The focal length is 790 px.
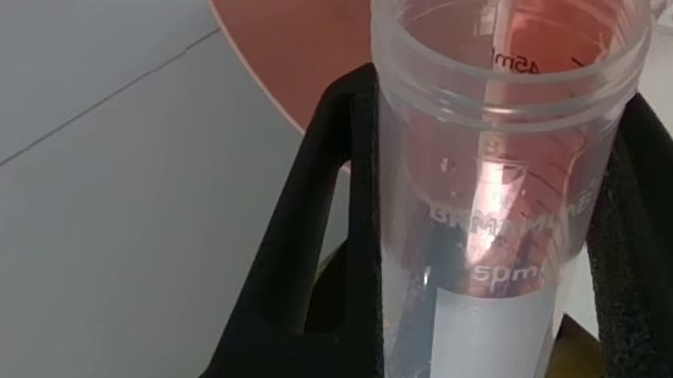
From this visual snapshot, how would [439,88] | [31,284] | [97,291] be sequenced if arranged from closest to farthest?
[439,88]
[31,284]
[97,291]

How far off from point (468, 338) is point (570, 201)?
0.03 m

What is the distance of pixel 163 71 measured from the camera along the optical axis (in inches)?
17.11

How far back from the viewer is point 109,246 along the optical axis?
51.3 cm

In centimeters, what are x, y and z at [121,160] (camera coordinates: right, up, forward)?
(-12.0, 1.7, 46.1)

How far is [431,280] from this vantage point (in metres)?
0.12

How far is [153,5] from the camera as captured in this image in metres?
0.39

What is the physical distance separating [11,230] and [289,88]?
0.22 m

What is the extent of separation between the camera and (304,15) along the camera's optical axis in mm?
283

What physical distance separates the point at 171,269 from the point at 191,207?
0.228ft

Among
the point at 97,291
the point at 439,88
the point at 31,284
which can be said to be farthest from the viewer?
the point at 97,291

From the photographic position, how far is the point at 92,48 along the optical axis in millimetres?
379

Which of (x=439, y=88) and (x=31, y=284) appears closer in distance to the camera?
(x=439, y=88)

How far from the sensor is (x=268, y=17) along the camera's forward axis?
0.28m

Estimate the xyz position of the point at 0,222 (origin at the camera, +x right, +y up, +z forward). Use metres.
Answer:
(-0.166, -0.015, 0.414)

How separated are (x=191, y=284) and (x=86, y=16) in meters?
0.34

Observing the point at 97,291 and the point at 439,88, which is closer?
the point at 439,88

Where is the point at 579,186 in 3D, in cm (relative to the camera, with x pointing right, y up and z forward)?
(3.2, 0.0, 10.3)

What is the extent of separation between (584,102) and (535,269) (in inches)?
1.12

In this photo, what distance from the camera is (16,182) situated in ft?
1.32

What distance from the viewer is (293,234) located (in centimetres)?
9.4

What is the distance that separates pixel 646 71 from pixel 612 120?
0.574ft
